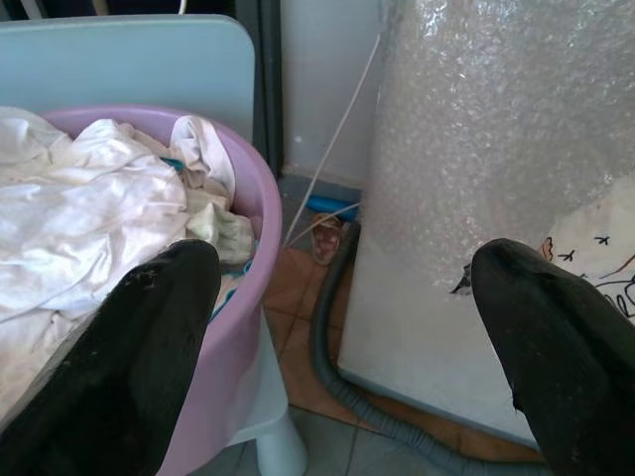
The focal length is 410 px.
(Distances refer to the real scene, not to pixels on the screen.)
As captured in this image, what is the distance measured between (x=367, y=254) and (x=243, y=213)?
7.27 inches

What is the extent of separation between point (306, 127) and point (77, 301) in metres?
0.827

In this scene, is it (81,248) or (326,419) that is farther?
(326,419)

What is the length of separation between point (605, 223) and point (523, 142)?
84 mm

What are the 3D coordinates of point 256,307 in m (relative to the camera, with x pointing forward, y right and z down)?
(0.260, -0.041, 0.045)

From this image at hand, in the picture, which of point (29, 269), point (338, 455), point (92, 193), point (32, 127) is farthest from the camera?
point (338, 455)

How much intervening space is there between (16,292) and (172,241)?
97 millimetres

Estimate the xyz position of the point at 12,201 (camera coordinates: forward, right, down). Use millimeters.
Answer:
(263, -203, -24)

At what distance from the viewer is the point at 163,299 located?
6.9 cm

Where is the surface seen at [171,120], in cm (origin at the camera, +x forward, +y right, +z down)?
(39.0, -14.5, -11.4)

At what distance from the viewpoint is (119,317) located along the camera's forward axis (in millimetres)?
64

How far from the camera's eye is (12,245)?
10.28 inches

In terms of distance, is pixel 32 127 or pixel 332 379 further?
pixel 332 379

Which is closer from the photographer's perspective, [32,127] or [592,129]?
[592,129]

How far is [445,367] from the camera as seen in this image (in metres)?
0.638

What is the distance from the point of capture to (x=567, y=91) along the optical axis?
0.263 m

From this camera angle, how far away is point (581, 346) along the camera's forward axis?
0.062 metres

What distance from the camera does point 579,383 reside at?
0.062 metres

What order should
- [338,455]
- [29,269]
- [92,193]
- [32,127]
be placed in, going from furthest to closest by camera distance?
1. [338,455]
2. [32,127]
3. [92,193]
4. [29,269]

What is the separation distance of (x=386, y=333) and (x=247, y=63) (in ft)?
1.392

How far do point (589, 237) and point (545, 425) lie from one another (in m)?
0.280

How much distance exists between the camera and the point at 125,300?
6.7 centimetres

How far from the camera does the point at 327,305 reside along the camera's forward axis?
91.0 cm
